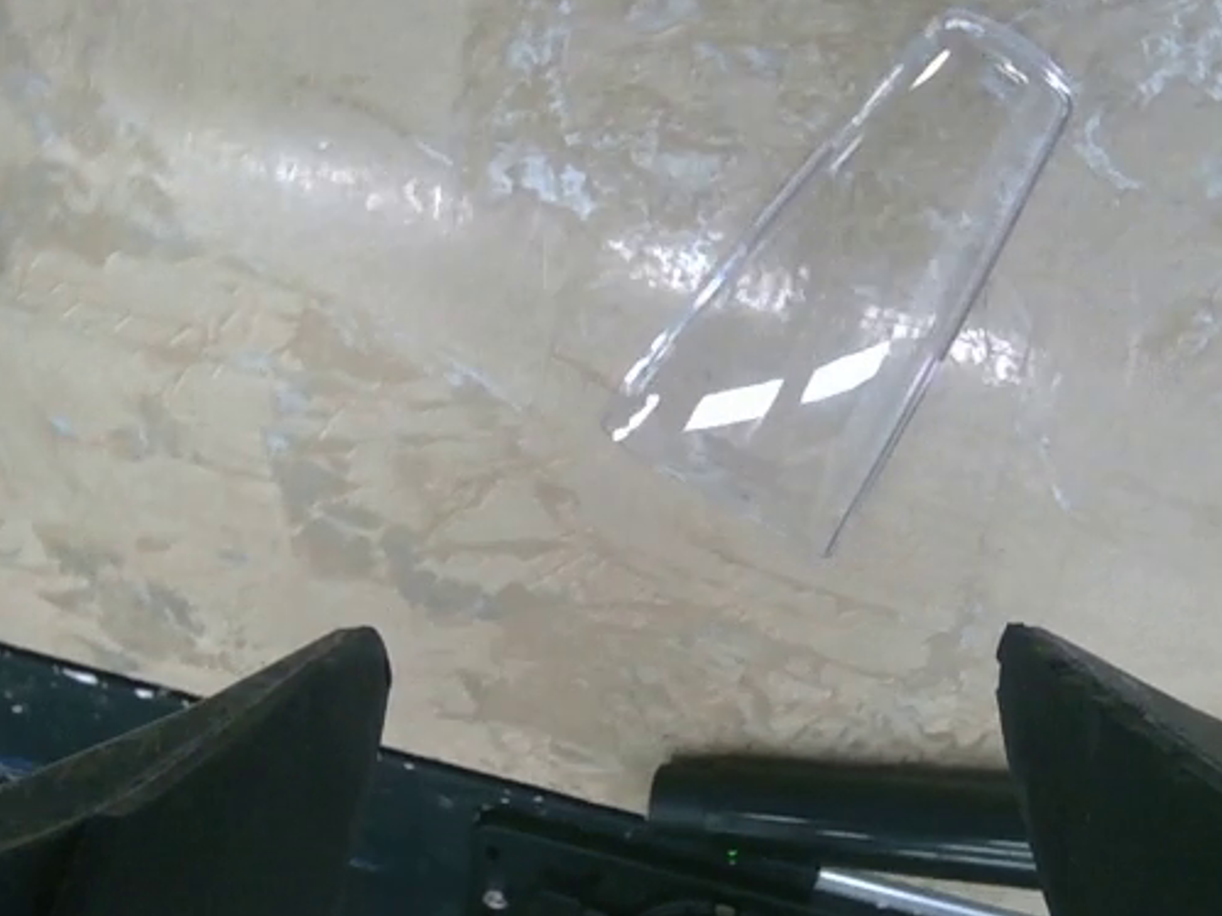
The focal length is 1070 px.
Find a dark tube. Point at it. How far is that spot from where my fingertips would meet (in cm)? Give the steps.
Where the fingertips would meet: pixel (684, 708), depth ~ 14.8 cm
Dark tube: pixel (912, 821), depth ~ 34.7 cm
Ahead = object depth - fingertip depth = 34.7 - 14.8 = 19.9 cm
Right of the fingertips ~ 7.2 cm
Down from the fingertips ~ 7.3 cm
Distance = sqrt(ahead**2 + right**2 + down**2) = sqrt(19.9**2 + 7.2**2 + 7.3**2) = 22.4 cm
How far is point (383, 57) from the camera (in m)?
0.268
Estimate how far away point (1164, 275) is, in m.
0.267
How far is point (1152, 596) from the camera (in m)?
0.317
